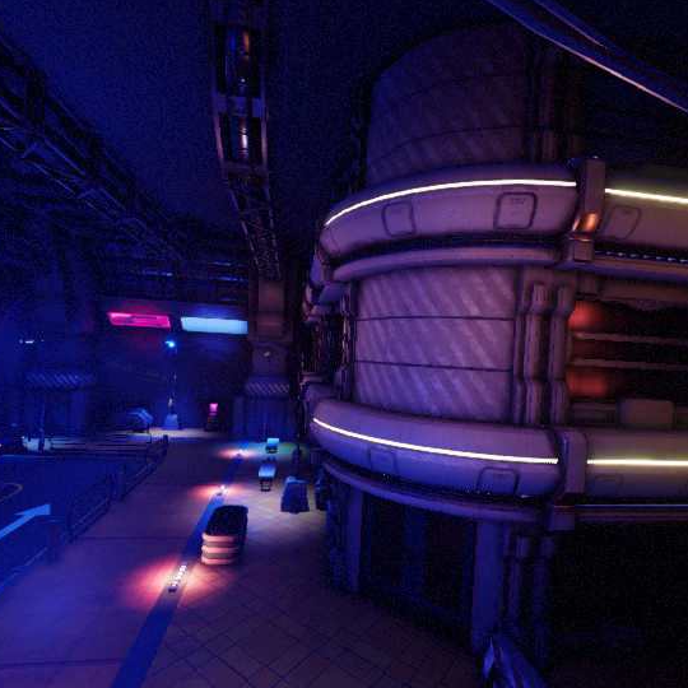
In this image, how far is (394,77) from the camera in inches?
367

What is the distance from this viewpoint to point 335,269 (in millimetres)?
10013

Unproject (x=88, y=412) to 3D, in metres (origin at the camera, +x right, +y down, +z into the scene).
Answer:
(-16.03, 4.36, 25.72)

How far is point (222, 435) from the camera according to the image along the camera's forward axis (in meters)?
27.3

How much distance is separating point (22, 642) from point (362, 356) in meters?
8.79

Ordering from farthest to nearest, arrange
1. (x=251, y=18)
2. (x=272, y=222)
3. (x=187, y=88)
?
(x=272, y=222) > (x=187, y=88) > (x=251, y=18)

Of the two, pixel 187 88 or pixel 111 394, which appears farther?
pixel 111 394

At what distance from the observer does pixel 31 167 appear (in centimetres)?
1423

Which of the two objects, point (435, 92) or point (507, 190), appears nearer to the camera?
point (507, 190)

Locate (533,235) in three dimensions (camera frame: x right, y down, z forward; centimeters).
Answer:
(339, -193, 734)

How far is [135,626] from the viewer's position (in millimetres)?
8246

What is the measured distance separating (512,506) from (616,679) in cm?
399

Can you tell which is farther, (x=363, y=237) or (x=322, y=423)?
(x=322, y=423)

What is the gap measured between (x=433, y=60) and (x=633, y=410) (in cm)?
815

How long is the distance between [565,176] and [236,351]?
1008 inches

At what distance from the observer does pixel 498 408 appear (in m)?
7.82

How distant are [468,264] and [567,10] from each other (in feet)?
22.4

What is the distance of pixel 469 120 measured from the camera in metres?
8.19

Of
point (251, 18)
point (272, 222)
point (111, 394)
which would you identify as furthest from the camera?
point (111, 394)

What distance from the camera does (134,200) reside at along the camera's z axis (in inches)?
546

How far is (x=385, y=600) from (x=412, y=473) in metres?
4.08

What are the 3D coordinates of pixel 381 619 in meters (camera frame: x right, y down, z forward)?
(0.84, 6.16, 8.78)

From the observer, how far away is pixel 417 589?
28.8 ft
